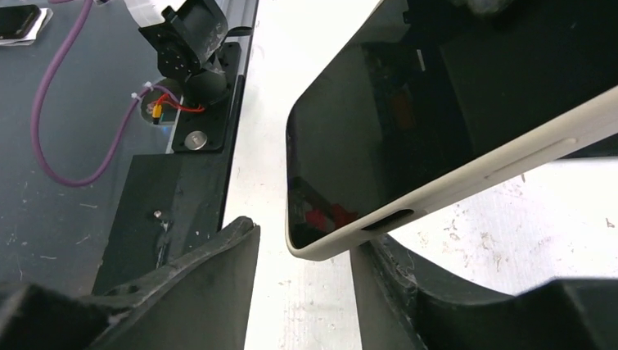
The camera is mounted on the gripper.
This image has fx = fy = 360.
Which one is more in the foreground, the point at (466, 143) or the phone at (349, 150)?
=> the point at (466, 143)
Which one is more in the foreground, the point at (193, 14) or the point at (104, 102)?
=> the point at (193, 14)
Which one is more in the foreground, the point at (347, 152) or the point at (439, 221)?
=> the point at (347, 152)
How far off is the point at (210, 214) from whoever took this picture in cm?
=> 42.0 centimeters
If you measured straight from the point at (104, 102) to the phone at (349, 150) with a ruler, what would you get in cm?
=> 53.6 centimeters
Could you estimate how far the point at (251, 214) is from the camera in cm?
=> 41.7 centimeters
